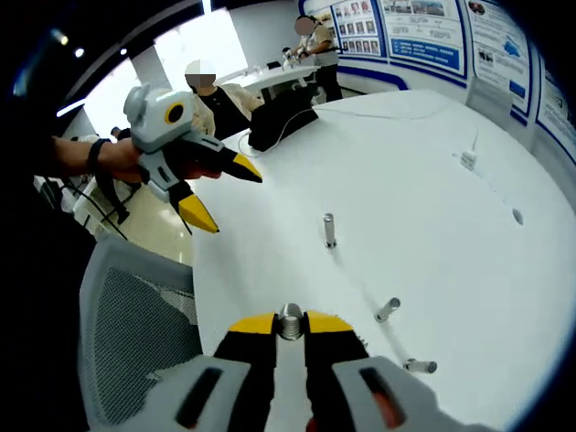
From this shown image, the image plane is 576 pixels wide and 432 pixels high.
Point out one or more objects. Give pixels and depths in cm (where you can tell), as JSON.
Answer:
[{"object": "mesh chair", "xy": [132, 317]}, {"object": "spring", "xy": [289, 320], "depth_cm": 10.2}]

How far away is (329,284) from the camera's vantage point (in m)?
0.220

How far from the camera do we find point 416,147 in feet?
1.146

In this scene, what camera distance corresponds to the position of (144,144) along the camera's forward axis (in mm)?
161

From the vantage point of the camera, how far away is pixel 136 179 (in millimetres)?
210

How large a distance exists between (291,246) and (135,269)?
0.781ft

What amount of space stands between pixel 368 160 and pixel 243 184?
10.38 inches

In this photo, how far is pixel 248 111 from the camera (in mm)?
993

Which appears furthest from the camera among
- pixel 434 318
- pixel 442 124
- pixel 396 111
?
pixel 396 111

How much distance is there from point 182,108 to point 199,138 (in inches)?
2.26

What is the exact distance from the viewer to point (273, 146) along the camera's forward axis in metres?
0.474

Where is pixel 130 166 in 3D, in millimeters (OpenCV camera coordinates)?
(-207, -67, 184)

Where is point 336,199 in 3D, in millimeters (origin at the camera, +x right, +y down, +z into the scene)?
(79, -26, 305)

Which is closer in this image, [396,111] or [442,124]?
[442,124]

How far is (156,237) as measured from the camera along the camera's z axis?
1.639 m

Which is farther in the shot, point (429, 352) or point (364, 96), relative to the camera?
point (364, 96)

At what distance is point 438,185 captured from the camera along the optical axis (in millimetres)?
270

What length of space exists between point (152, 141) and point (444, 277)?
385 mm
